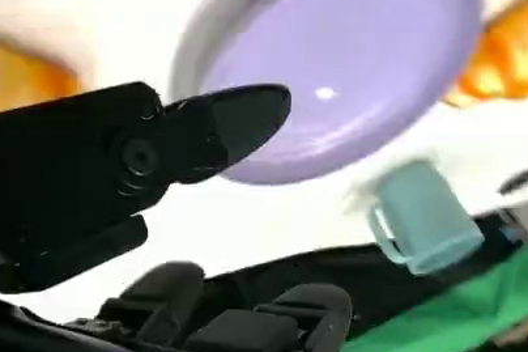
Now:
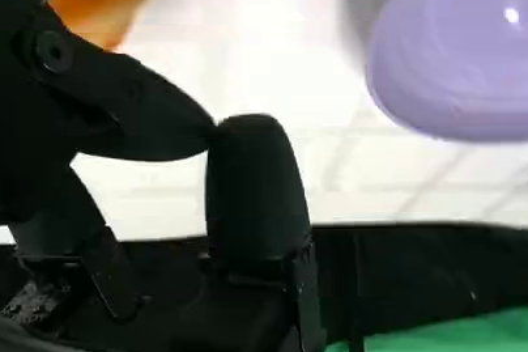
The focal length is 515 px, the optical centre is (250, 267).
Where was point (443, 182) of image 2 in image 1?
[288, 220]
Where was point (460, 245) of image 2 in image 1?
[334, 279]
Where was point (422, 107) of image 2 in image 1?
[248, 167]
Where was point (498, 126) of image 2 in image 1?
[301, 169]
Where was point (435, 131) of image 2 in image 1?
[261, 180]
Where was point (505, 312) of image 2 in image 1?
[386, 324]
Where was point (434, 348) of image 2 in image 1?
out of view
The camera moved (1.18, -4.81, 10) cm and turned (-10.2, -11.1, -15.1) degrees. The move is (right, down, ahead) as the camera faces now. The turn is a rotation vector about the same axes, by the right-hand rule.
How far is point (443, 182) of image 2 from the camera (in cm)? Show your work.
Same point in image 1: (288, 220)
Lens distortion: small
Corrected for the turn = (288, 220) rotated by (10.2, 11.1, 15.1) degrees = (418, 149)
Parallax in y = 149 - 182 = -33 px
Pixels from centre = 149 - 267 = -118 px
Depth = (focal length · move down - pixels from centre · move ahead) / parallax = (515 · (-4.81) - (-118) · 10) / (-33) = (-2477.15 - (-1180)) / (-33) = -1297.15 / (-33) = 39.3 cm
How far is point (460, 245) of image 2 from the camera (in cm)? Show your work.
Same point in image 1: (334, 279)
Lens distortion: small
Corrected for the turn = (334, 279) rotated by (10.2, 11.1, 15.1) degrees = (447, 222)
Parallax in y = 222 - 245 = -23 px
Pixels from centre = 222 - 267 = -45 px
Depth = (focal length · move down - pixels from centre · move ahead) / parallax = (515 · (-4.81) - (-45) · 10) / (-23) = (-2477.15 - (-450)) / (-23) = -2027.15 / (-23) = 88.1 cm
